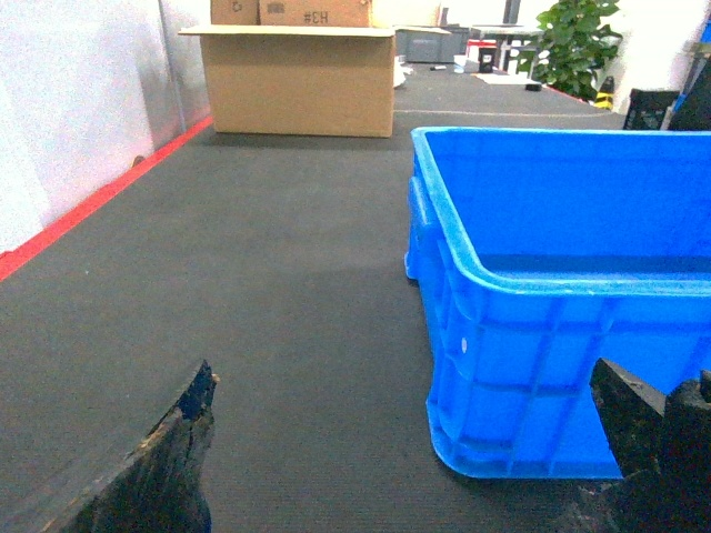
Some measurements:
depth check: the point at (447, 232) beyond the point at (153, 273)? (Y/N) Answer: N
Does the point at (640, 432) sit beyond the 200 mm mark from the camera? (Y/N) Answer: N
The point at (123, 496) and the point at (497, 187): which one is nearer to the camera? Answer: The point at (123, 496)
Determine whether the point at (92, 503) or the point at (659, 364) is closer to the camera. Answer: The point at (92, 503)
